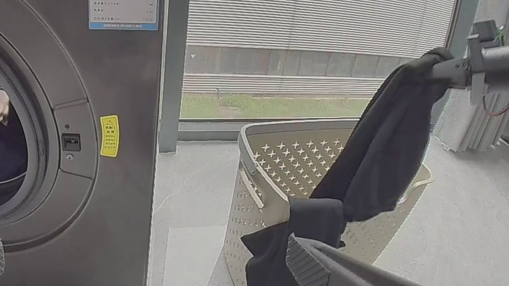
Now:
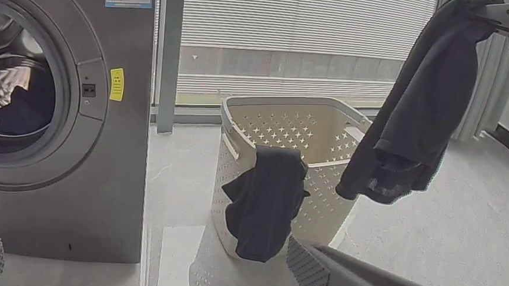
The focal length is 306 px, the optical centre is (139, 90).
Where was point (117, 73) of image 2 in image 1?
[109, 122]
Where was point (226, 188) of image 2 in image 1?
[247, 239]
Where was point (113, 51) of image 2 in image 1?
[103, 91]
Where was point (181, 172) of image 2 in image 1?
[188, 201]
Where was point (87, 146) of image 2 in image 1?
[74, 207]
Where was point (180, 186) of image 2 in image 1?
[187, 219]
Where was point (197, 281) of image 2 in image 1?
out of view
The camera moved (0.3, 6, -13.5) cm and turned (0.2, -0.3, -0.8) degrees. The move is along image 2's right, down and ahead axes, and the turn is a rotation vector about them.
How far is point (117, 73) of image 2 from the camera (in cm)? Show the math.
Match in image 1: (109, 122)
Lens distortion: small
Without the rotation = (109, 122) rotated by (-0.2, 0.3, 0.8) degrees = (110, 123)
Shift in y = 123 - 73 = 50 px
Pixels from centre = 123 - 90 = 33 px
Depth = (focal length * move down - pixels from centre * move ahead) / shift = (306 * 6 - 33 * (-13.5)) / 50 = (1836 - (-445.5)) / 50 = 2281.5 / 50 = 45.6 cm
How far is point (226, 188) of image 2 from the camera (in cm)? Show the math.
Match in image 1: (247, 239)
Lens distortion: too large to triangulate
Estimated depth: about 62.8 cm
